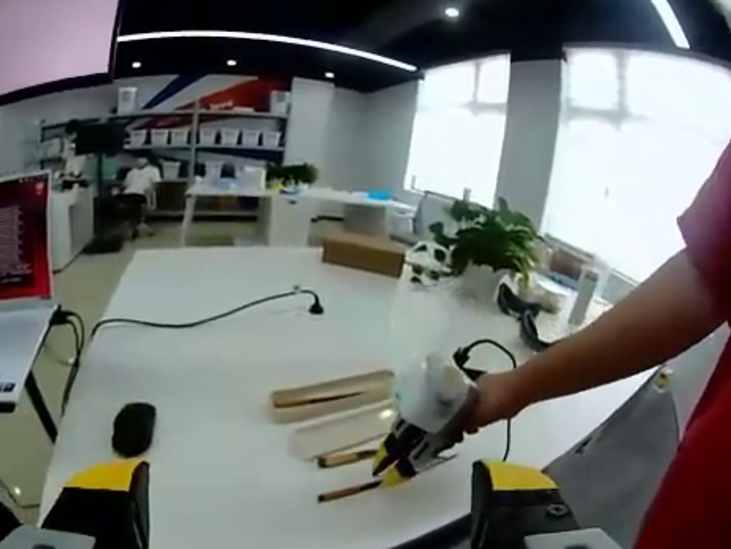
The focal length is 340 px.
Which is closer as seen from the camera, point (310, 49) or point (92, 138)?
point (92, 138)

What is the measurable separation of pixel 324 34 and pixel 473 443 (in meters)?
5.056

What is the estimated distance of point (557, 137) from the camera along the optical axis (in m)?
2.524

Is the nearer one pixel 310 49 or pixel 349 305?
pixel 349 305

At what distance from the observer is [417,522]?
12.99 inches

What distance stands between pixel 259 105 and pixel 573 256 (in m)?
5.498

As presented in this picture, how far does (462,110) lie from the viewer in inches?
151.97

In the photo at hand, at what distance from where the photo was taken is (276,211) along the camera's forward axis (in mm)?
3114

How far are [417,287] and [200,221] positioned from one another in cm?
447.4

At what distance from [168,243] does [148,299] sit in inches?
132.22

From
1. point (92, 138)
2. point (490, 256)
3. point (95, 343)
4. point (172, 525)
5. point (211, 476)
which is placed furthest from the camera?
point (92, 138)

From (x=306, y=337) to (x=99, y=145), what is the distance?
3.930 meters

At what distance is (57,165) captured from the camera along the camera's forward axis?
10.261ft

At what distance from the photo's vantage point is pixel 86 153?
8.811 ft

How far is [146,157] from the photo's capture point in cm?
445.4

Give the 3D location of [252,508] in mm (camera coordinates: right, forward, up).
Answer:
(-126, 308, -273)

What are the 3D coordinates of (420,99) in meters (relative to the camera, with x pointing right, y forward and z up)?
(0.908, 4.630, 2.695)

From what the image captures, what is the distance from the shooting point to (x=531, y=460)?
45.5 cm

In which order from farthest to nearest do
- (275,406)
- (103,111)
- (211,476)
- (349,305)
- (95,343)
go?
(103,111) > (349,305) > (95,343) > (275,406) > (211,476)

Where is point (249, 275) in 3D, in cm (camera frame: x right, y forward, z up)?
(-35.9, 100.4, 0.2)

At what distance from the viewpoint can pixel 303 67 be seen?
537.2 centimetres

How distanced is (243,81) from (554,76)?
16.334ft
